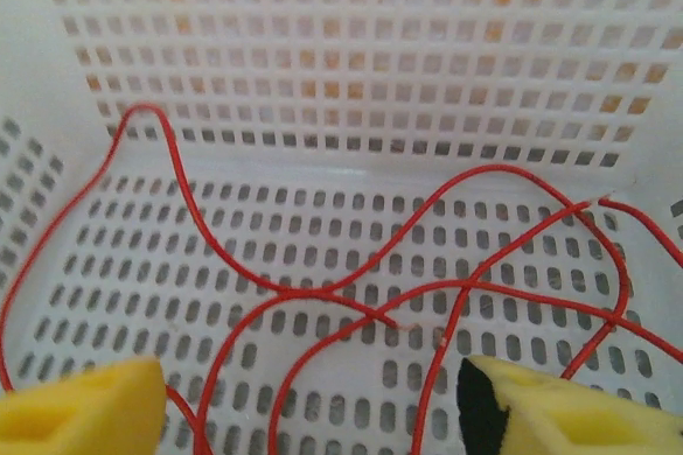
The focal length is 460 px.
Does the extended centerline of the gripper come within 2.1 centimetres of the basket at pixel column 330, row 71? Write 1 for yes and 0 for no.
0
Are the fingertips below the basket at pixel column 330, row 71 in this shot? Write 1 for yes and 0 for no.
1.
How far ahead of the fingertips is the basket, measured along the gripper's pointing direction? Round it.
14 centimetres.
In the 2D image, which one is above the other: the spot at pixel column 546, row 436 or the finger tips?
The finger tips.
